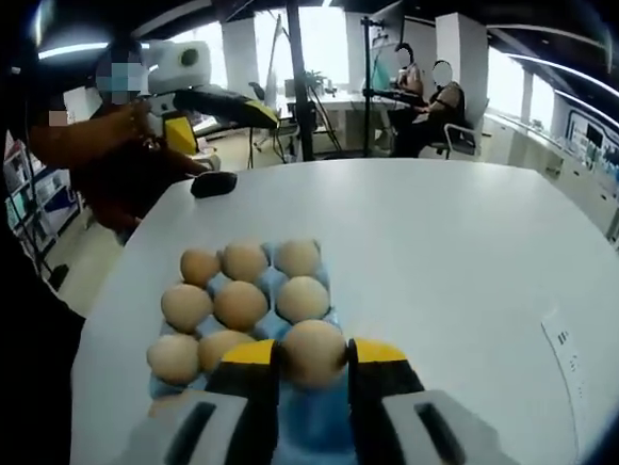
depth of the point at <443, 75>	137.8 centimeters
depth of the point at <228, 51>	289.2 centimeters
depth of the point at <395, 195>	34.8 centimeters
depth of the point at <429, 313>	18.0 centimeters
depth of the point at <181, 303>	14.6 centimeters
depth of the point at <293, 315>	14.4 centimeters
